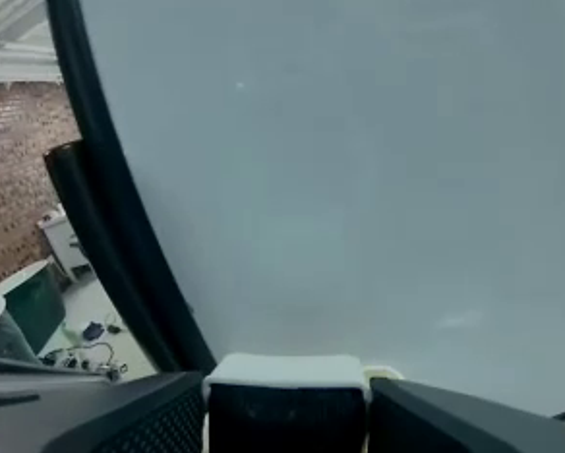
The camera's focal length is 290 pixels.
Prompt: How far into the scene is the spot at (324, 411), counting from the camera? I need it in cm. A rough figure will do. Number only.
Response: 8

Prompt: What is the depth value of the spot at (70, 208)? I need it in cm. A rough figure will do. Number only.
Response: 12

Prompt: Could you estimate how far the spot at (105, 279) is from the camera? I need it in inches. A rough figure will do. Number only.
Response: 5

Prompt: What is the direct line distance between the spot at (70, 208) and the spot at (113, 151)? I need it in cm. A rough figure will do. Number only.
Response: 3

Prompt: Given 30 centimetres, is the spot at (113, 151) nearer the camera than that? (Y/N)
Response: Y

